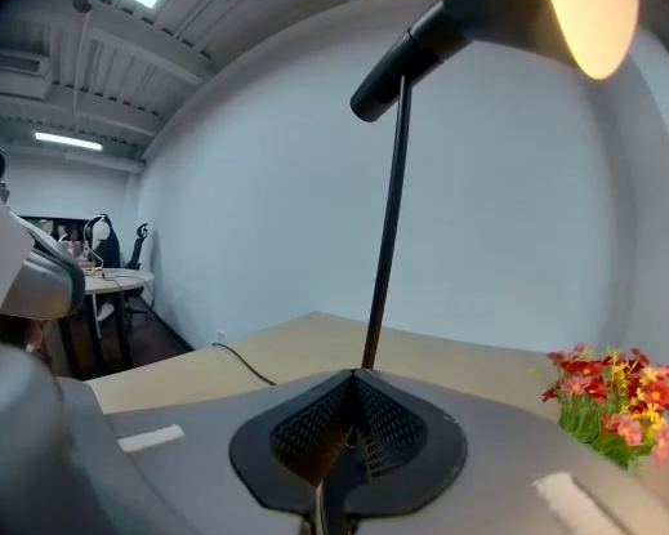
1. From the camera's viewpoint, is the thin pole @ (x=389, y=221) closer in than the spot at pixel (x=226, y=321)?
yes
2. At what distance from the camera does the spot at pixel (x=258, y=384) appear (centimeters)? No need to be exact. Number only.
32
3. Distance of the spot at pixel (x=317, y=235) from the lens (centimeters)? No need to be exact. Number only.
83
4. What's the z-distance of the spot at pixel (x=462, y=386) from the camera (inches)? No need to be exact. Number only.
12
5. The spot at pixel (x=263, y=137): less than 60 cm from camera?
no
